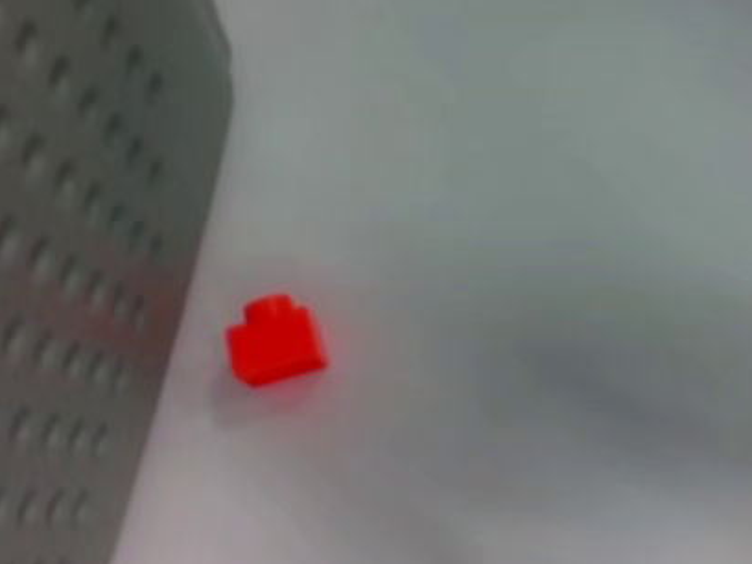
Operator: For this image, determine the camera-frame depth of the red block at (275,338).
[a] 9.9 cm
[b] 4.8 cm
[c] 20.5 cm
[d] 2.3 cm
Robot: [c] 20.5 cm
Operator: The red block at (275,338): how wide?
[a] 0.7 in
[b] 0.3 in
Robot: [a] 0.7 in
